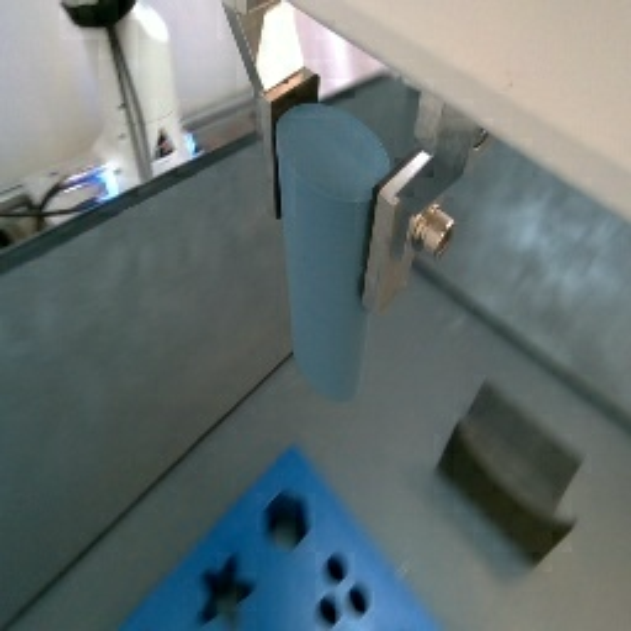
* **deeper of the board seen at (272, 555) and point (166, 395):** Point (166, 395)
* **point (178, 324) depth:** 44cm
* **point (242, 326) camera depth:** 48cm
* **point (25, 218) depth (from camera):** 63cm
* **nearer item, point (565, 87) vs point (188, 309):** Point (565, 87)
